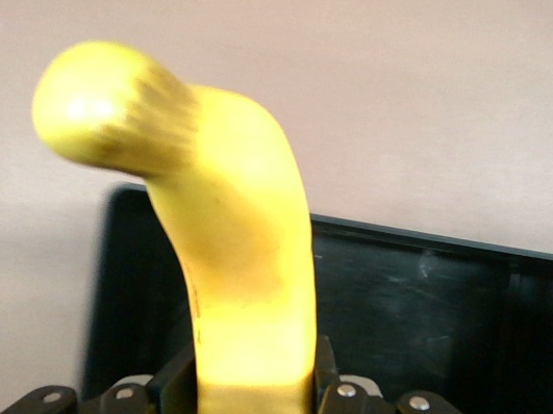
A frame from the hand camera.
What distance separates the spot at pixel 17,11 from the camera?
13.7 inches
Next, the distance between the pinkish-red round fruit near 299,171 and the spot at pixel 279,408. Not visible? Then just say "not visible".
not visible
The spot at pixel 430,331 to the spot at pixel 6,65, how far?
16.7 inches
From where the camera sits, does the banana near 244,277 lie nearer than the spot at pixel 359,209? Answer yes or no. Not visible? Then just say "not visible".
Yes
